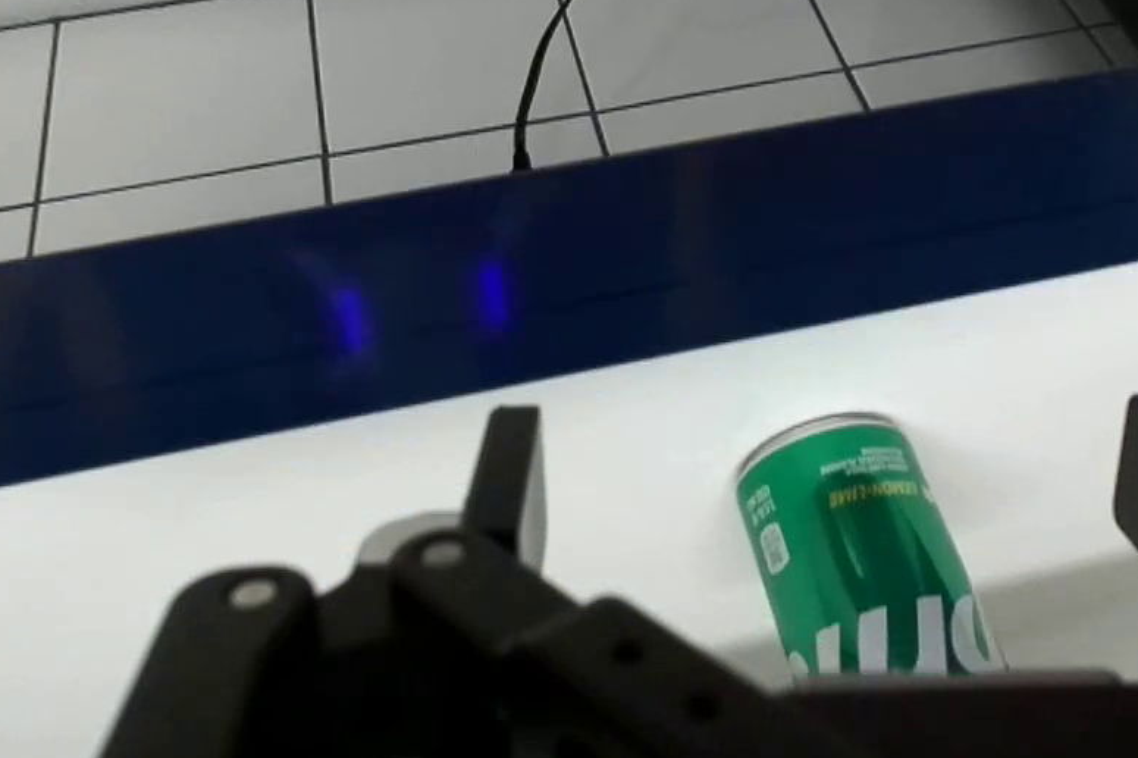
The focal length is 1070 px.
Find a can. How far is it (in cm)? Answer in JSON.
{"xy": [862, 539], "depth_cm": 29.7}
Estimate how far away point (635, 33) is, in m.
0.867
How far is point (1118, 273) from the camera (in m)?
0.298
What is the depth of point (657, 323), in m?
0.282
